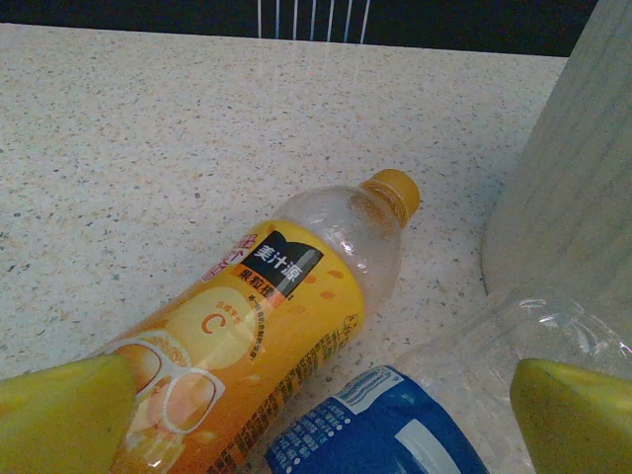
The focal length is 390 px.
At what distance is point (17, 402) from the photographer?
0.07m

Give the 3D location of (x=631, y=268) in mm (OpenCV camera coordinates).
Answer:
(106, 11, 127)

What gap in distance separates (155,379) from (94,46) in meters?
0.37

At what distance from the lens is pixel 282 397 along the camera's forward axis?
0.13m

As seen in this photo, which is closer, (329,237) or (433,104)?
(329,237)

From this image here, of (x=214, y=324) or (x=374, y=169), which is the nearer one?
(x=214, y=324)

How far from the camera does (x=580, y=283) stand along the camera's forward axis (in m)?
0.15

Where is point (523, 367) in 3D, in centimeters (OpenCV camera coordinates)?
(4.8, 3.0, 8.8)

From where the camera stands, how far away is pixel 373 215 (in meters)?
0.17

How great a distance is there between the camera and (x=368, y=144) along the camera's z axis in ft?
0.96

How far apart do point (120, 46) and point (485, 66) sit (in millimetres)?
370

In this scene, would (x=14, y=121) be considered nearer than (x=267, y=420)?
No

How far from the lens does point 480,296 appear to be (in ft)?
0.68

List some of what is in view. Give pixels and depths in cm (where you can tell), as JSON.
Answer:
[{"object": "orange-labelled bottle", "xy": [257, 326], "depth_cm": 12.1}, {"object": "bin wall", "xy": [573, 158], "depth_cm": 14.9}, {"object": "blue-labelled clear bottle", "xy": [395, 425]}]

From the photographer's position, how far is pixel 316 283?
0.438ft

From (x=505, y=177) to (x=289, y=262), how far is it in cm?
21.4

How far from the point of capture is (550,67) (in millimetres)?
422

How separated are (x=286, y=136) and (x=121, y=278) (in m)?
0.15
